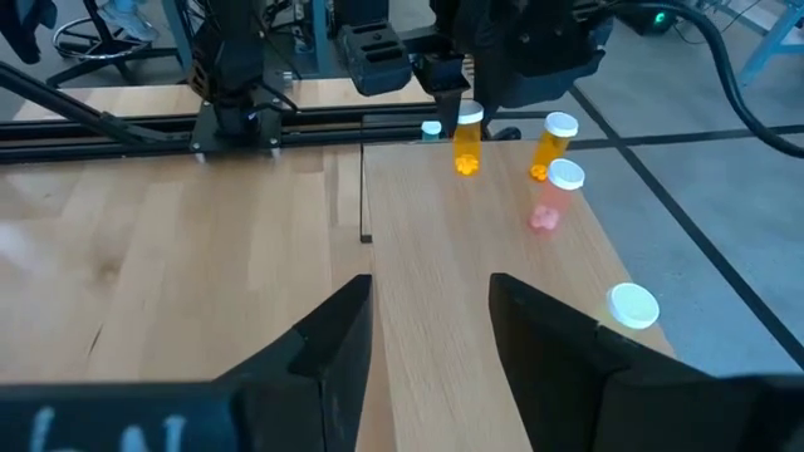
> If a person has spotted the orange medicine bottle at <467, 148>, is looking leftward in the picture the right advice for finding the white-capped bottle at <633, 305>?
No.
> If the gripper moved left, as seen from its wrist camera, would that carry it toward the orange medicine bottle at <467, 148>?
No.
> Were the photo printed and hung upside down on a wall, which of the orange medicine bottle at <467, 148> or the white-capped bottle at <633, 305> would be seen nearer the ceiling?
The white-capped bottle.
